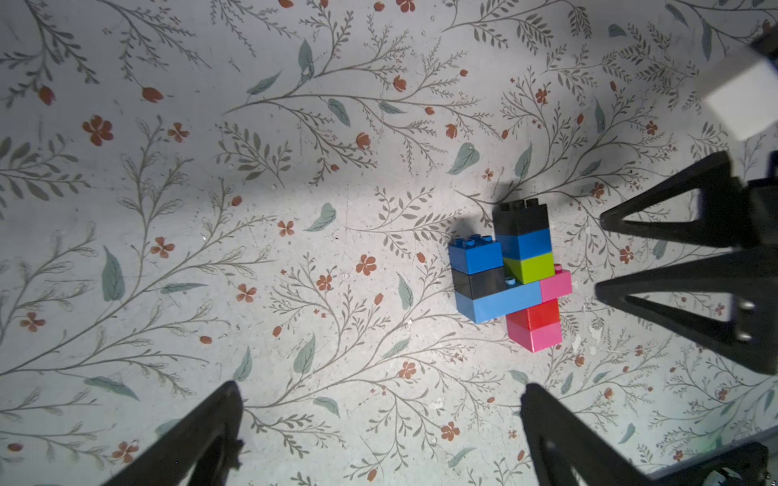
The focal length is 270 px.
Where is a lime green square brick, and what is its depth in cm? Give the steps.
Pixel: (533, 269)
Opposite edges: (510, 271), (553, 266)
Apparent size = √((553 − 510)² + (271 − 266)²) = 43 px
Physical size ≈ 3.7 cm
Depth = focal length × physical size ÷ apparent size = 270 × 3.7 ÷ 43 = 23.2 cm
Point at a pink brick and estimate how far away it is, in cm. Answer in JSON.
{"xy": [536, 339], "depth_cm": 23.2}
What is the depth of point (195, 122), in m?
0.19
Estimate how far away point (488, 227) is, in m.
0.25
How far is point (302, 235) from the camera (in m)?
0.21
